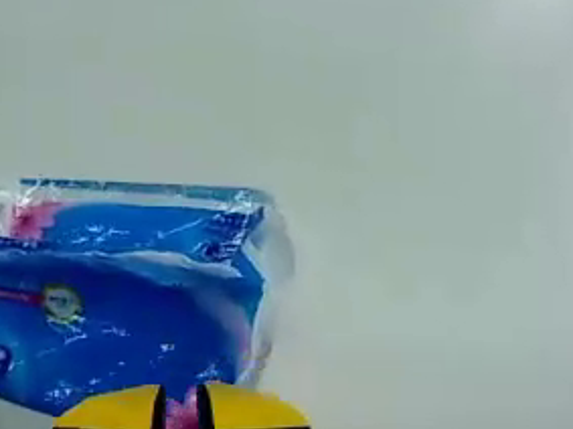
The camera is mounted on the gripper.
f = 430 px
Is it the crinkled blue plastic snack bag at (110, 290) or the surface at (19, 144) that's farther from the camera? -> The surface at (19, 144)
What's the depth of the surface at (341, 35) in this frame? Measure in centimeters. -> 25.5 cm
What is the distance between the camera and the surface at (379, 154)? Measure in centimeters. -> 21.1 cm
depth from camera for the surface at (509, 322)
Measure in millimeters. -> 173 mm
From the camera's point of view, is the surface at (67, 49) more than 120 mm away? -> Yep
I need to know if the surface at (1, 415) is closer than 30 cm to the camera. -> Yep
